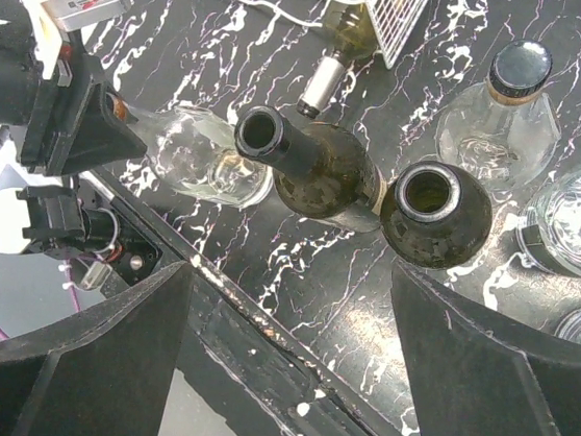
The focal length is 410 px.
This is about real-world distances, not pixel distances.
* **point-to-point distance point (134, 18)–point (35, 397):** 70.4 centimetres
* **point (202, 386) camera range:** 53.6 centimetres
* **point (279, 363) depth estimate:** 50.6 centimetres
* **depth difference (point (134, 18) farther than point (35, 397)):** 58.0 centimetres
